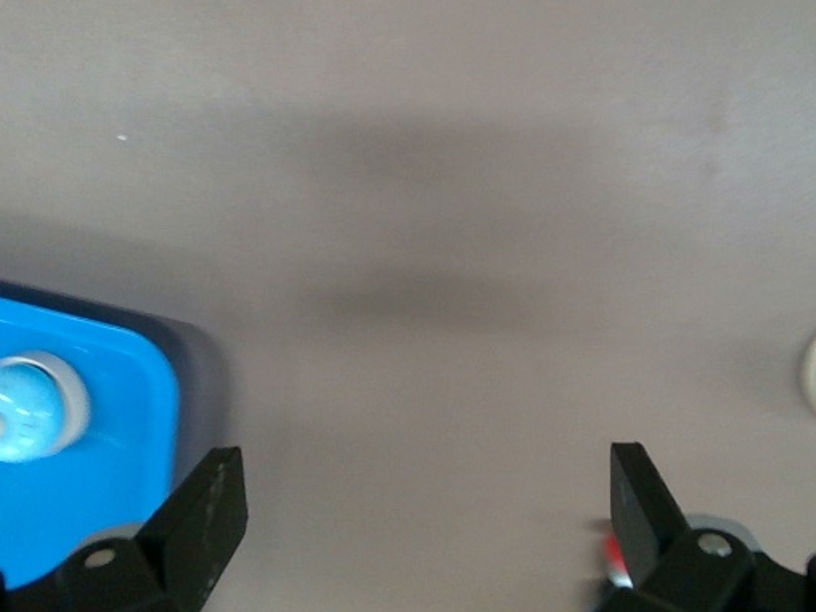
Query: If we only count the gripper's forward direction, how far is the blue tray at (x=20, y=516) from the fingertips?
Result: about 0.229 m
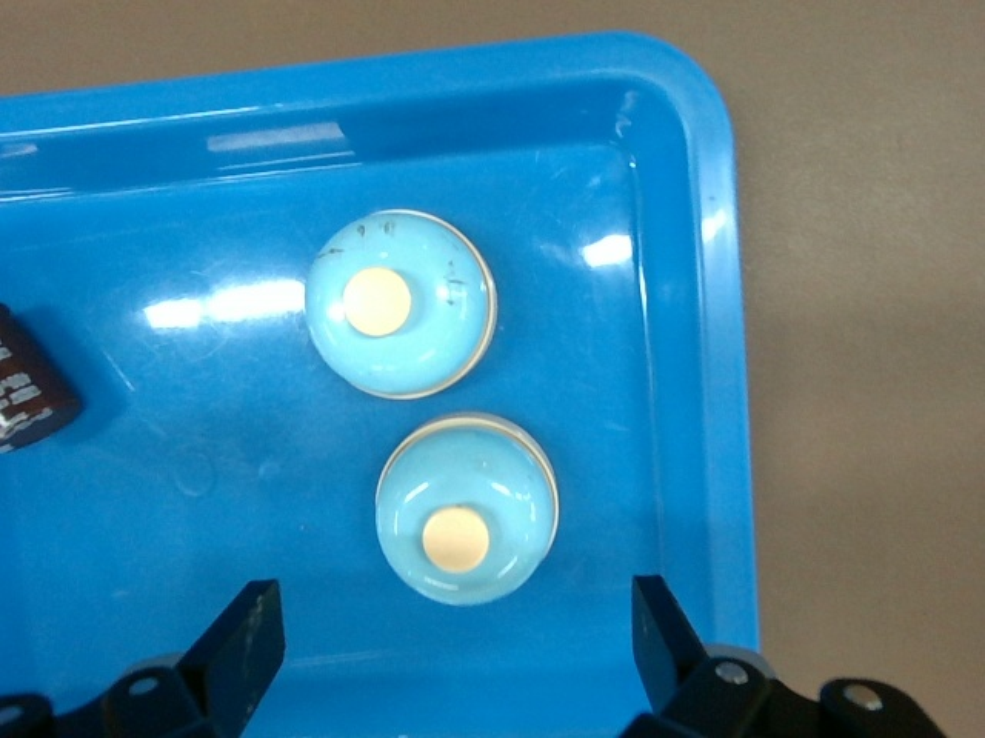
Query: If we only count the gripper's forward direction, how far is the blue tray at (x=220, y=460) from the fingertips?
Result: about 0.063 m
